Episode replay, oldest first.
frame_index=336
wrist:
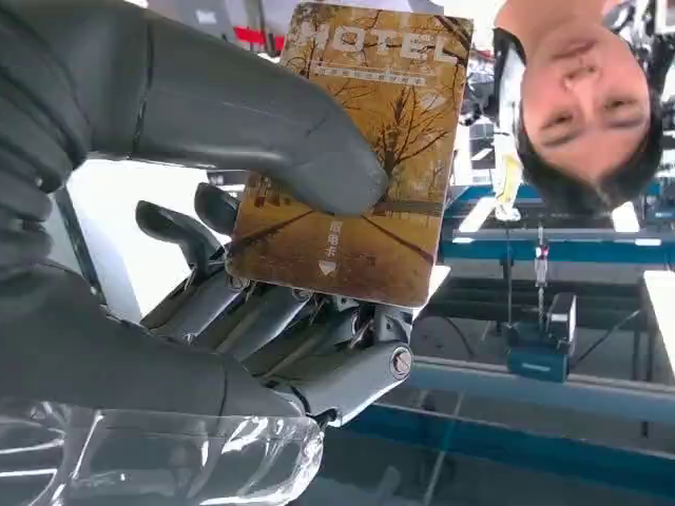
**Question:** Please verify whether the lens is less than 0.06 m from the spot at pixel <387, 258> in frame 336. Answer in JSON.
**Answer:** {"value": false}

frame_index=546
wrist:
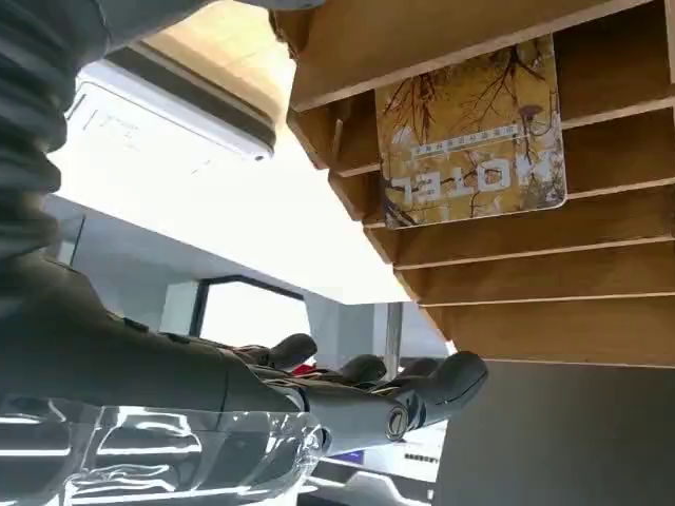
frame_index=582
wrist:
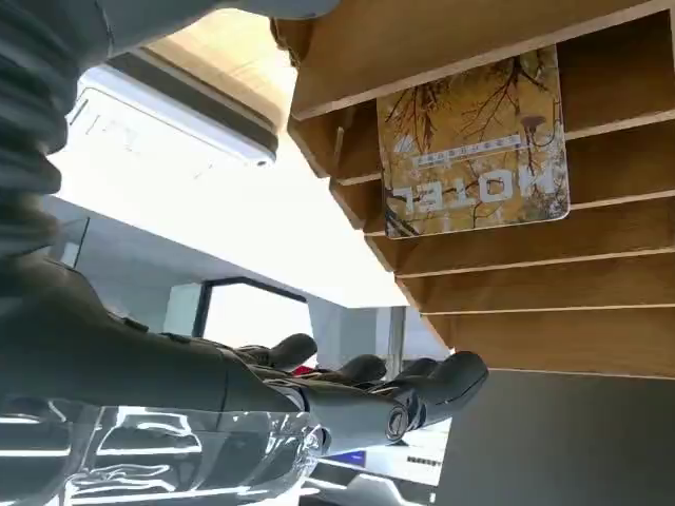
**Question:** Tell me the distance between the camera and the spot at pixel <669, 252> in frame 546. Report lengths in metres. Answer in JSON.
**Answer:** {"value_m": 0.15}

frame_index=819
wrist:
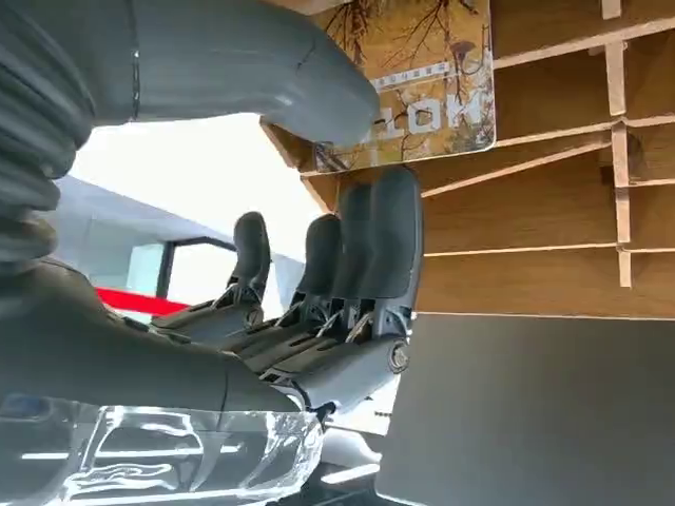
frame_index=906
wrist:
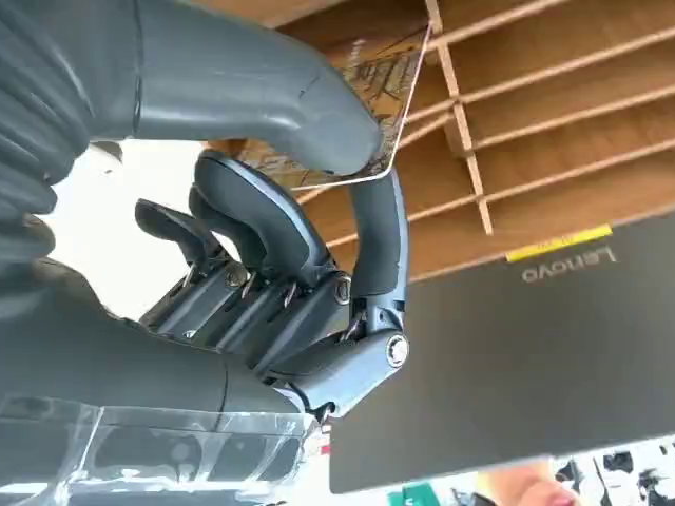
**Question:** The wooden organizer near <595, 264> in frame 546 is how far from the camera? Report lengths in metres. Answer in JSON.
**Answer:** {"value_m": 0.16}

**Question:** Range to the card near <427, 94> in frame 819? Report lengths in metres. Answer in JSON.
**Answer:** {"value_m": 0.12}

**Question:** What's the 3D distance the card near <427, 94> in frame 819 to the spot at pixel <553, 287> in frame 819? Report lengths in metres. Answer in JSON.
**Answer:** {"value_m": 0.10}

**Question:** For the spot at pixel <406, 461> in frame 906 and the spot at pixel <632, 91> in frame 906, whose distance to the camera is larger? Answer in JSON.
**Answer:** {"value": "spot at pixel <406, 461> in frame 906"}

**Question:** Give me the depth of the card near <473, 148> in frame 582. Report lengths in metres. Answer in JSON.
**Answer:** {"value_m": 0.12}

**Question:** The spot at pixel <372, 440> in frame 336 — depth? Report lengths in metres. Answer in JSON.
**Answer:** {"value_m": 2.32}

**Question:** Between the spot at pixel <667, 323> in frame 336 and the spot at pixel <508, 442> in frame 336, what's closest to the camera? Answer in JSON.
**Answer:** {"value": "spot at pixel <508, 442> in frame 336"}

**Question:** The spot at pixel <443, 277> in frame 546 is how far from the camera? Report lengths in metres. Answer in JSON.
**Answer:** {"value_m": 0.19}

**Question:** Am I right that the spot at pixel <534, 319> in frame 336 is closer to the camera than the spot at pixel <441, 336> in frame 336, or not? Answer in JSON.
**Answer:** {"value": true}

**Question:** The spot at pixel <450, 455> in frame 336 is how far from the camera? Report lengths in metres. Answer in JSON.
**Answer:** {"value_m": 2.12}

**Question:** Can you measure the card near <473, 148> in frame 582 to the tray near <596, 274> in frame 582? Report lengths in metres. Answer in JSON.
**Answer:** {"value_m": 0.07}

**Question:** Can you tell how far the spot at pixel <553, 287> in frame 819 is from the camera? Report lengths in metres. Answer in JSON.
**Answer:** {"value_m": 0.17}

